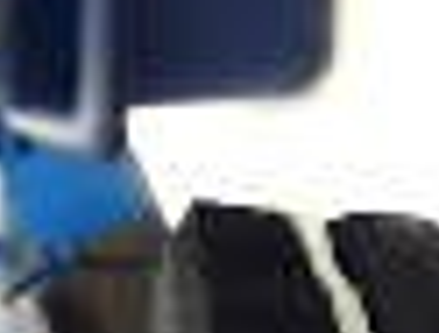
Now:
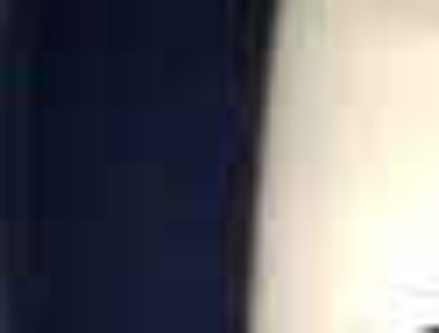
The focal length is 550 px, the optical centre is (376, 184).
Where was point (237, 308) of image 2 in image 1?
out of view
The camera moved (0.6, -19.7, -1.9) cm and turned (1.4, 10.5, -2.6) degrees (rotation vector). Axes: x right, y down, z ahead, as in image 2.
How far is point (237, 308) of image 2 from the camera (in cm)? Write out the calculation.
Match in image 1: out of view, so can't triangulate
Estimated depth ≈ 19.1 cm
